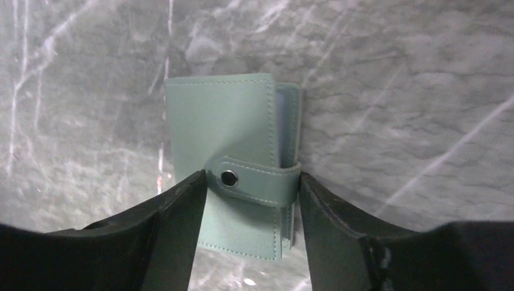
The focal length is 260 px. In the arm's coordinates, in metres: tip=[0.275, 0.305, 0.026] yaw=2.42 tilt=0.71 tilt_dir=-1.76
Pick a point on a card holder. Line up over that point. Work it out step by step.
Card holder: pixel (234, 112)
Where the gripper would land: (251, 177)
Offset right in the picture ≈ -0.003 m
Offset up in the picture ≈ 0.038 m
Picture right, in the arm's axes = (cos(yaw), sin(yaw)) = (cos(2.42), sin(2.42)) = (-0.751, 0.661)
Picture up, in the arm's axes = (-sin(yaw), cos(yaw)) = (-0.661, -0.751)
Move = offset right × picture right + offset up × picture up = -0.003 × (-0.751, 0.661) + 0.038 × (-0.661, -0.751) = (-0.023, -0.031) m
Goal = tip + move = (0.275, 0.305) + (-0.023, -0.031) = (0.252, 0.274) m
Distance to move = √((-0.023)² + (-0.031)²) = 0.039 m
Lined up to begin with (within 0.02 m)? 0.039 ≥ 0.02, so no
